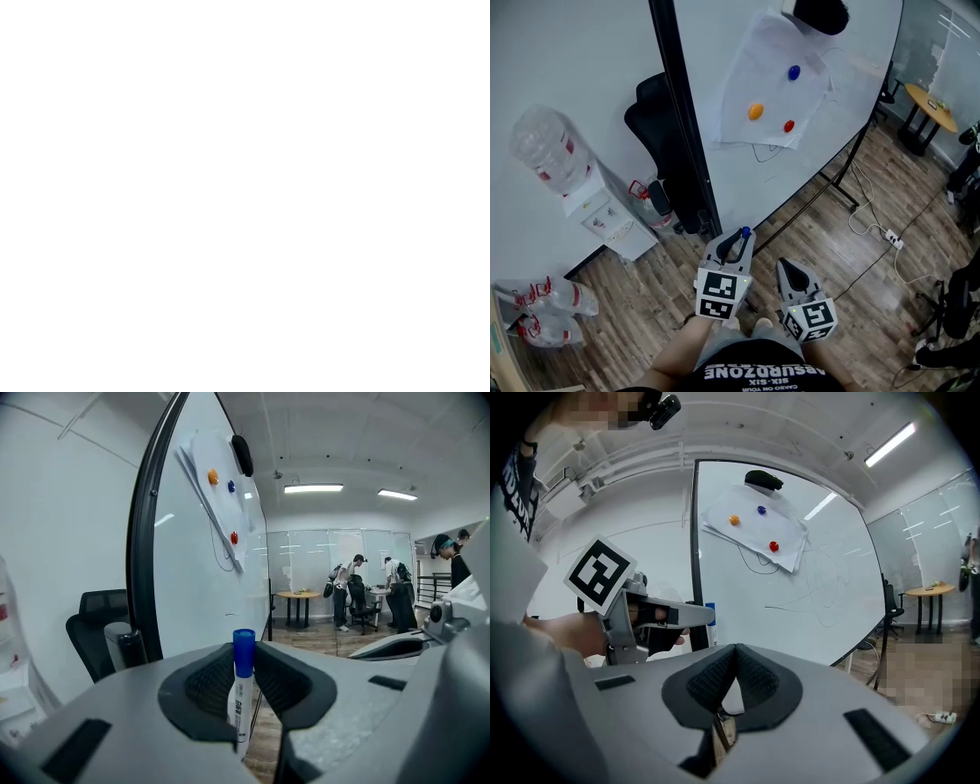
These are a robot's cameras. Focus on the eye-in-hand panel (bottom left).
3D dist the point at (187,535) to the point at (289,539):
12 feet
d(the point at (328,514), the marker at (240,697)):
14 feet
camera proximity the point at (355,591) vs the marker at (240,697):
the marker at (240,697)
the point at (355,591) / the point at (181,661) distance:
10 feet
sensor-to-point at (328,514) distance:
10 feet
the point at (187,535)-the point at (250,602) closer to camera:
the point at (187,535)
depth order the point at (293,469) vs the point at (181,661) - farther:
the point at (293,469)
